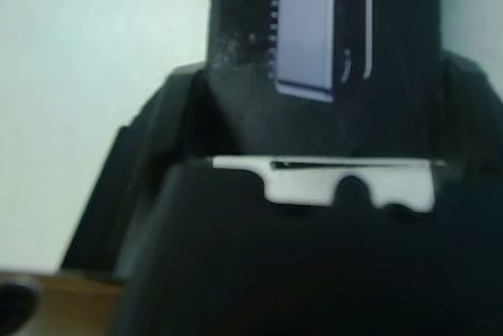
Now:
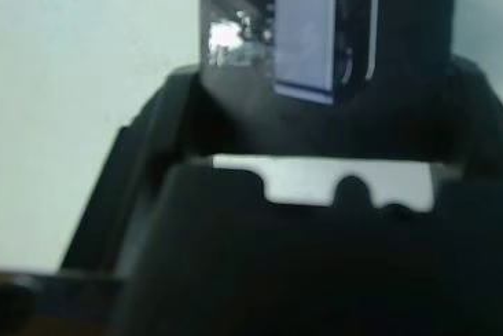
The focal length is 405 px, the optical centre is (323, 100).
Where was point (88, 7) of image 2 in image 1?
[127, 53]
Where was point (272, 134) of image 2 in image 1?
moved
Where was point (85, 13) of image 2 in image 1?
[124, 58]
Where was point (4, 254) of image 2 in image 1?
out of view
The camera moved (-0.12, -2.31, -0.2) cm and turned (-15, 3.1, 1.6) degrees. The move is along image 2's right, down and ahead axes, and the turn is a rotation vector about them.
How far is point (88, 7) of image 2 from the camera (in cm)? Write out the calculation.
Same point in image 1: (127, 53)
Lens distortion: small
Without the rotation = (127, 53) rotated by (15, -3.1, -1.6) degrees = (82, -57)
Disparity in y = -57 - 7 = -64 px
Pixels from centre = -57 - 100 = -157 px
Depth = (focal length * move down - pixels from centre * move ahead) / disparity = (405 * (-2.31) - (-157) * (-0.2)) / (-64) = (-935.55 - 31.4) / (-64) = -966.95 / (-64) = 15.1 cm
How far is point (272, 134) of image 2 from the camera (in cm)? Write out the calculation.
Same point in image 1: it moved, so can't triangulate
Depth by eye ≈ 9.9 cm
